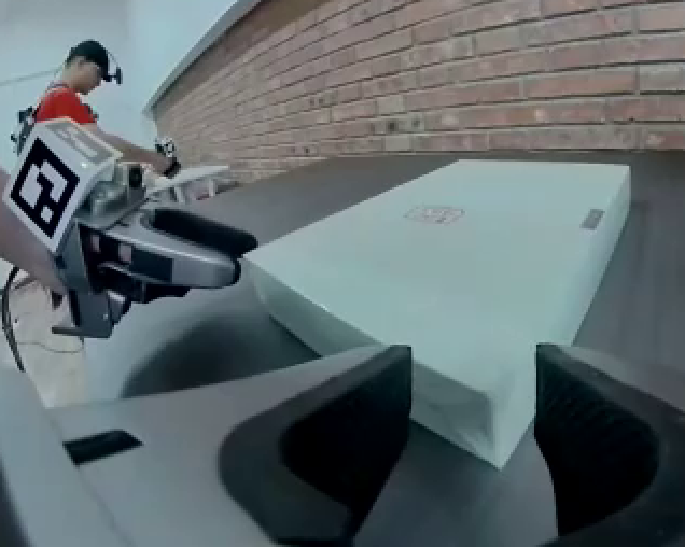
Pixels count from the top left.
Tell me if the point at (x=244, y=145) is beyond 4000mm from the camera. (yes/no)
no
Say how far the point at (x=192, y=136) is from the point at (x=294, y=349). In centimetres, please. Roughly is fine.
286
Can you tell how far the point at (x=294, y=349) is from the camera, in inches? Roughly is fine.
11
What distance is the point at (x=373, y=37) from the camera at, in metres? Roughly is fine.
0.81
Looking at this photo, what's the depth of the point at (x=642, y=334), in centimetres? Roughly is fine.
16
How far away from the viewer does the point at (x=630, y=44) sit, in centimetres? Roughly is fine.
33
